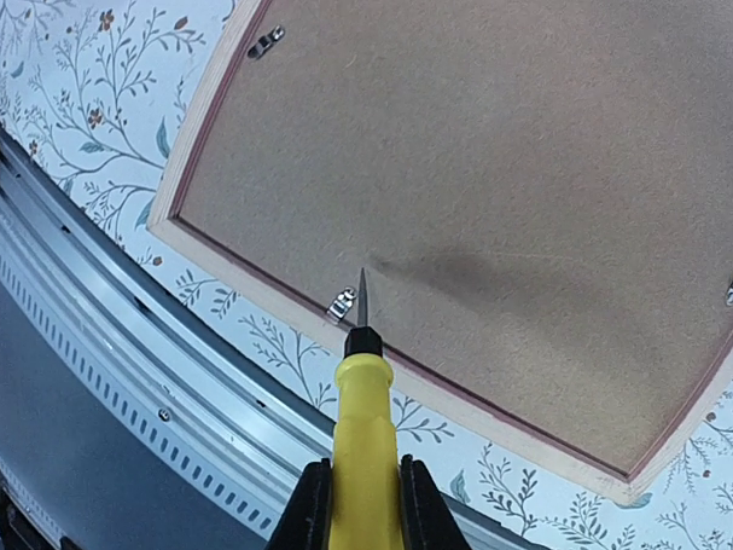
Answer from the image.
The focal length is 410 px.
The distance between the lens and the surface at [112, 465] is 301 millimeters.
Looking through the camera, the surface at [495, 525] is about 224 millimeters away.
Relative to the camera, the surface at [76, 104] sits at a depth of 241 millimeters.
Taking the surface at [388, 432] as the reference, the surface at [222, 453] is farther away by 157 millimeters.
